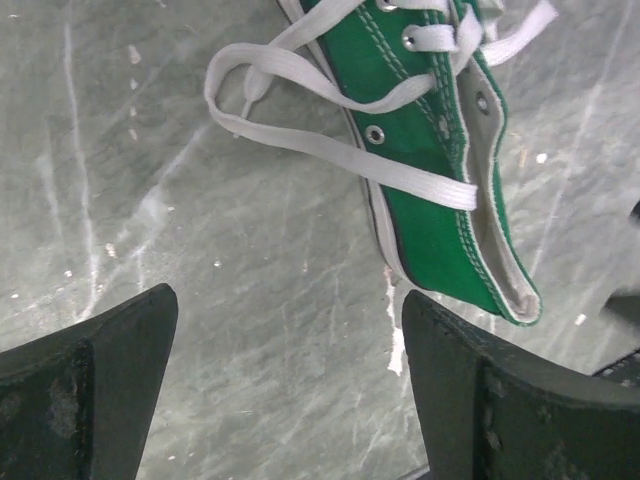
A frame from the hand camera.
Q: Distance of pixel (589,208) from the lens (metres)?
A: 0.312 m
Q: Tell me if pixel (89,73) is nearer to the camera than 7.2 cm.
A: no
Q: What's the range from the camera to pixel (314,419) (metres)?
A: 0.276 m
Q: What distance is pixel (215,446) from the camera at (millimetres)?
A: 251 mm
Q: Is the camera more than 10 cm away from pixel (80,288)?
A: yes
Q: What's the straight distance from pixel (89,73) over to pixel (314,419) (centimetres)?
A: 22.9 cm
